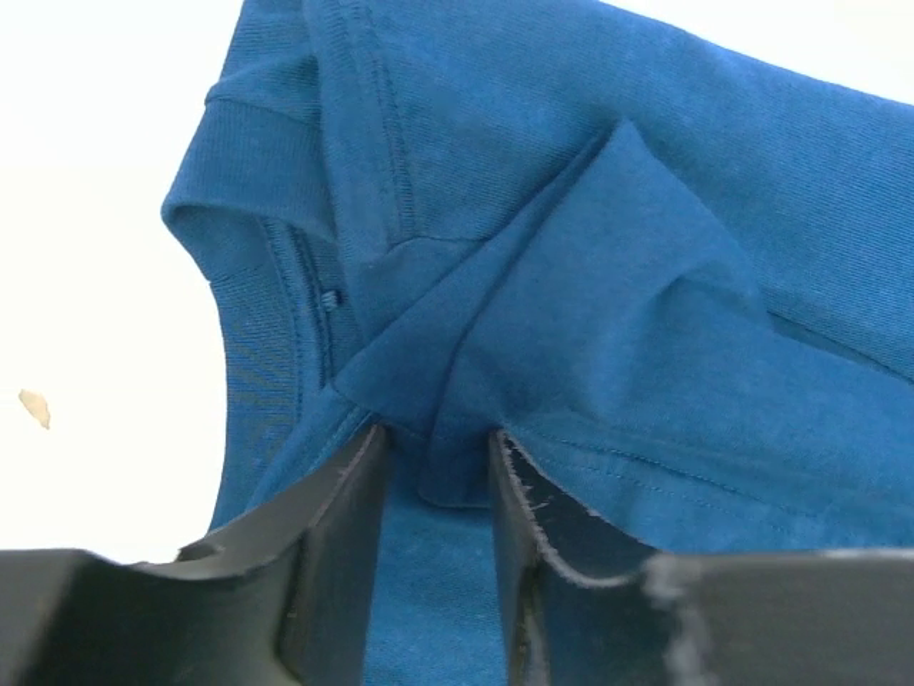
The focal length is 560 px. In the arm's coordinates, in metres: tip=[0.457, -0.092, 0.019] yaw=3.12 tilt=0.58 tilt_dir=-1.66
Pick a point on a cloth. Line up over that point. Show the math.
Cloth: at (439, 443)
Where the gripper would land: (435, 439)
Error right in the picture ≈ 0.001 m
Error up in the picture ≈ 0.001 m
Picture right, in the arm's axes = (cos(yaw), sin(yaw)) = (cos(3.12), sin(3.12)) = (-1.000, 0.022)
Picture up, in the arm's axes = (-sin(yaw), cos(yaw)) = (-0.022, -1.000)
Move = error right * picture right + error up * picture up = 0.001 * (-1.000, 0.022) + 0.001 * (-0.022, -1.000) = (-0.001, -0.001) m
New position = tip + move = (0.457, -0.092) + (-0.001, -0.001) = (0.456, -0.093) m
Length of the move = sqrt((-0.001)^2 + (-0.001)^2) = 0.001 m
Lined up before the move (within 0.02 m)? 0.001 < 0.02, so yes
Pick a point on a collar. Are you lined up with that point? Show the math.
Collar: at (264, 286)
Where the gripper would land: (435, 439)
Error right in the picture ≈ -0.042 m
Error up in the picture ≈ 0.041 m
Picture right, in the arm's axes = (cos(yaw), sin(yaw)) = (cos(3.12), sin(3.12)) = (-1.000, 0.022)
Picture up, in the arm's axes = (-sin(yaw), cos(yaw)) = (-0.022, -1.000)
Move = error right * picture right + error up * picture up = -0.042 * (-1.000, 0.022) + 0.041 * (-0.022, -1.000) = (0.041, -0.042) m
New position = tip + move = (0.457, -0.092) + (0.041, -0.042) = (0.498, -0.134) m
Length of the move = sqrt(0.041^2 + (-0.042)^2) = 0.059 m
Lined up (within 0.02 m)? 0.059 >= 0.02, so no
